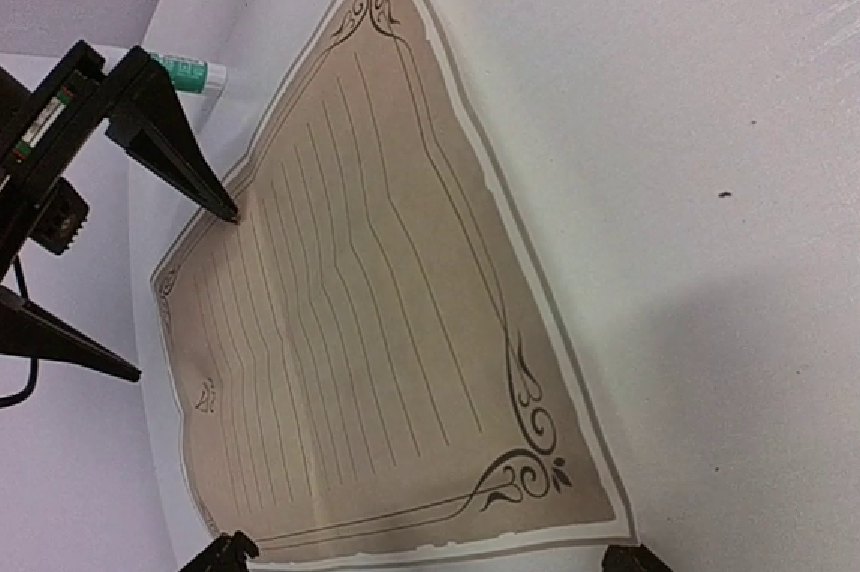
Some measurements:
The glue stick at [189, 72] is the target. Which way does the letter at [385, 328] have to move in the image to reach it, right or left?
left

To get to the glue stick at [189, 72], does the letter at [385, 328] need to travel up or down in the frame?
up

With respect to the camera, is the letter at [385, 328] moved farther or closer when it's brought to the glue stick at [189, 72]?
farther

